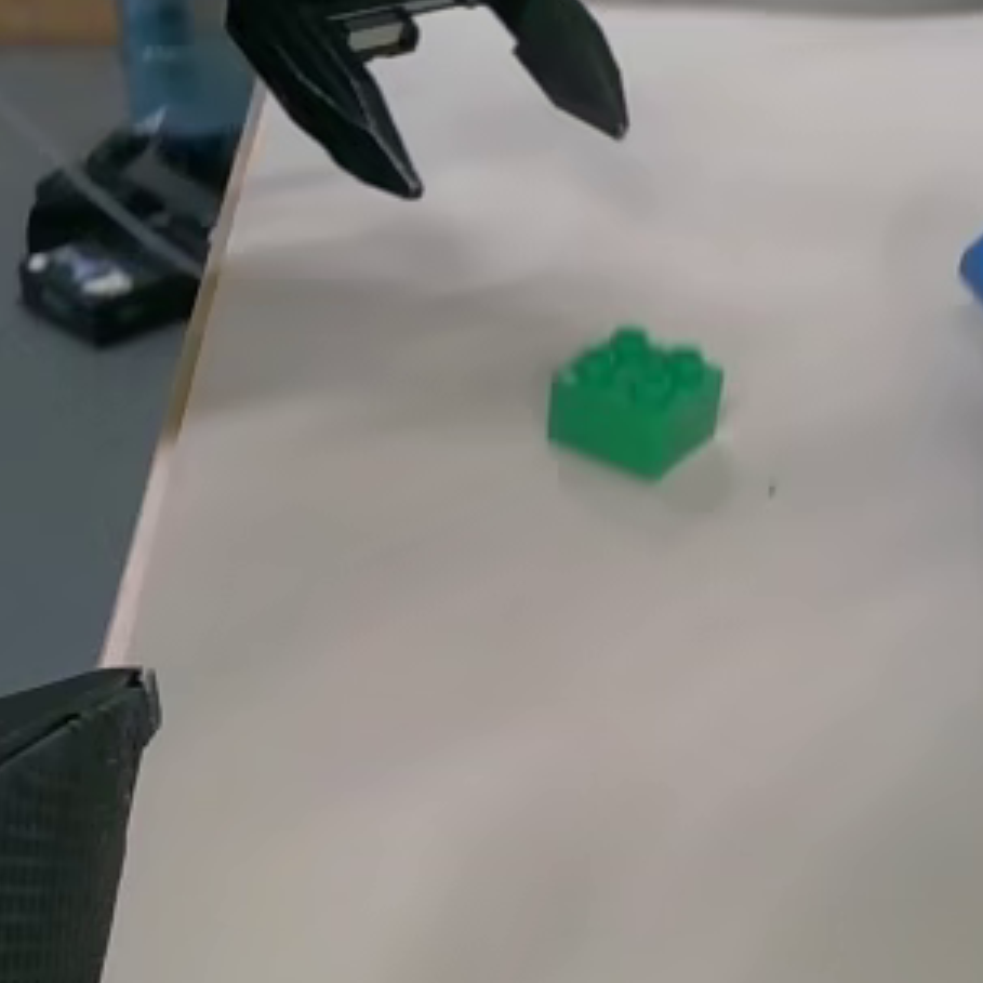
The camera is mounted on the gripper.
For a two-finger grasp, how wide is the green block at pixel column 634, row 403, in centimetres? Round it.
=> approximately 4 cm
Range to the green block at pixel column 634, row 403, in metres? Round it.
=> approximately 0.30 m
